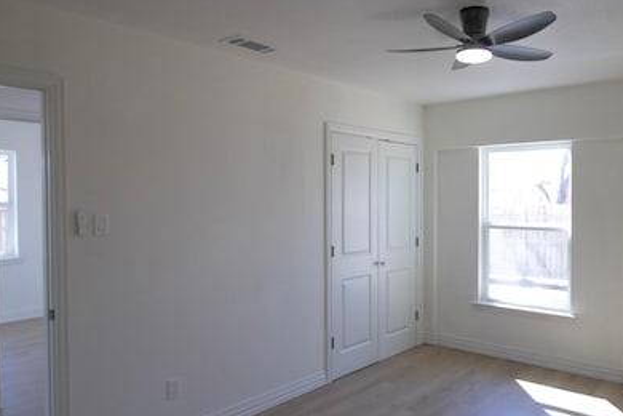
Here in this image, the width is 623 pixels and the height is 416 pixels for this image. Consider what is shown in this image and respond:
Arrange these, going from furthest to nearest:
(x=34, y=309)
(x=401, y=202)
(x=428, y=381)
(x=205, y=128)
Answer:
1. (x=34, y=309)
2. (x=401, y=202)
3. (x=428, y=381)
4. (x=205, y=128)

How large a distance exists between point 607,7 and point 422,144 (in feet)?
9.70

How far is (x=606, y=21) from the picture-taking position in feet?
8.98

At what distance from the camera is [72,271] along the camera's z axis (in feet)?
9.83

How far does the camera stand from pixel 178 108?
3.44m

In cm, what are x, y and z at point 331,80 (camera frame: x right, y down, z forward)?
(19, -108, 440)

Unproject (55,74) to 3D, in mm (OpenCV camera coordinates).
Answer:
(-1342, -706, 2960)

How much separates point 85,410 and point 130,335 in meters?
0.45

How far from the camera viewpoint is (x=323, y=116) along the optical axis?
4357 millimetres

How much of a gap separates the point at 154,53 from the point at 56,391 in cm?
202

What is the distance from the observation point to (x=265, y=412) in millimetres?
3874

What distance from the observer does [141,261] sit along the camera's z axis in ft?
10.7

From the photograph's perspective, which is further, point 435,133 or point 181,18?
point 435,133

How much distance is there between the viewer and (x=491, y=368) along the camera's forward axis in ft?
15.0

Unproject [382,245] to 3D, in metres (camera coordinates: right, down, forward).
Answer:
(0.72, 0.37, 4.99)

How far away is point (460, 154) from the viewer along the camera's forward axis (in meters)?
5.22

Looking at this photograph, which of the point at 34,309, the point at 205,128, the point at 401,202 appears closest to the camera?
the point at 205,128

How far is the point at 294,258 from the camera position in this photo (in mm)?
4172

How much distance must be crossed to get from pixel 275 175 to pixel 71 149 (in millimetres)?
1452

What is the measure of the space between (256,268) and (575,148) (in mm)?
2976

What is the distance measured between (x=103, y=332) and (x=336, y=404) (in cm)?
182

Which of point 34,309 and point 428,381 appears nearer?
point 428,381

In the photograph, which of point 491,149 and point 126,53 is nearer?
point 126,53
